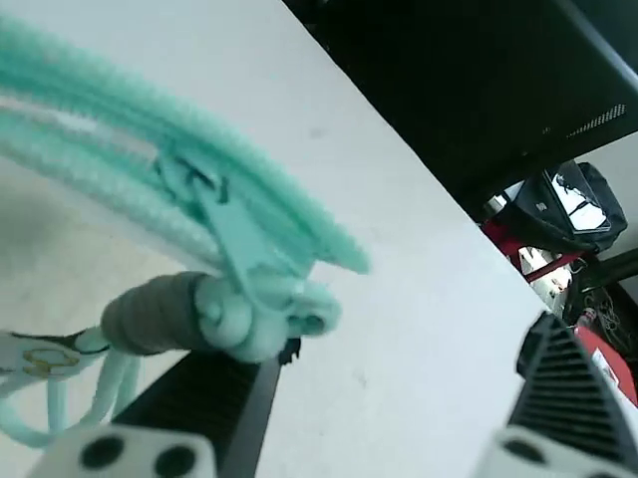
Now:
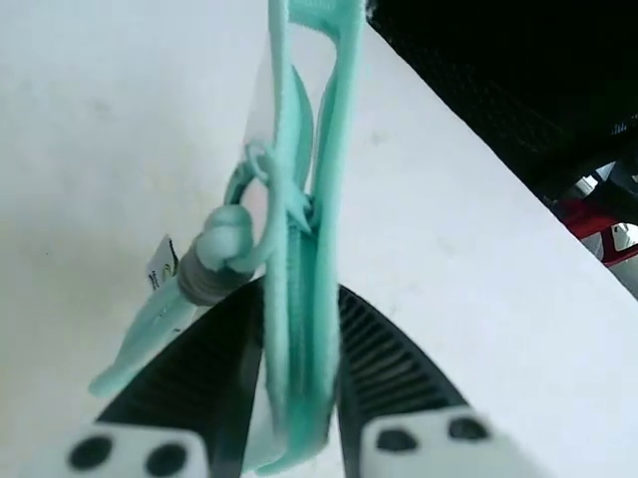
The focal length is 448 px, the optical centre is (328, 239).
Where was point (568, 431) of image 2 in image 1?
[446, 407]
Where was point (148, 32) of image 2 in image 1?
[61, 35]
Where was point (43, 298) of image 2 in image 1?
out of view
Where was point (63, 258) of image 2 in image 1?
out of view
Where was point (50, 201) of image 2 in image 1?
out of view
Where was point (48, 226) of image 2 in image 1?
out of view
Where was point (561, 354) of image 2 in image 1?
[438, 341]
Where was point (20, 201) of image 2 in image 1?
out of view
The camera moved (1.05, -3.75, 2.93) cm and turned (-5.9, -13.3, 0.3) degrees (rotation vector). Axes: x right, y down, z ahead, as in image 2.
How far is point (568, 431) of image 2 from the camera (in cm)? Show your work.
Same point in image 1: (446, 407)
Lens distortion: small
With the camera's turn undone = (446, 407) rotated by (5.9, 13.3, -0.3) degrees = (561, 368)
Shift in y = 368 − 431 = -63 px
Pixels from centre = 368 − 239 = 129 px
Depth = (focal length × move down − pixels from centre × move ahead) ÷ shift = (448 × (-3.75) − 129 × 2.93) ÷ (-63) = (-1680 − 377.97) ÷ (-63) = -2057.97 ÷ (-63) = 32.7 cm
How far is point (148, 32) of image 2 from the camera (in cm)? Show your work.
Same point in image 1: (61, 35)
Lens distortion: small
With the camera's turn undone = (61, 35) rotated by (5.9, 13.3, -0.3) degrees = (176, 2)
Shift in y = 2 − 32 = -30 px
Pixels from centre = 2 − 239 = -237 px
Depth = (focal length × move down − pixels from centre × move ahead) ÷ shift = (448 × (-3.75) − (-237) × 2.93) ÷ (-30) = (-1680 − (-694.41)) ÷ (-30) = -985.59 ÷ (-30) = 32.9 cm
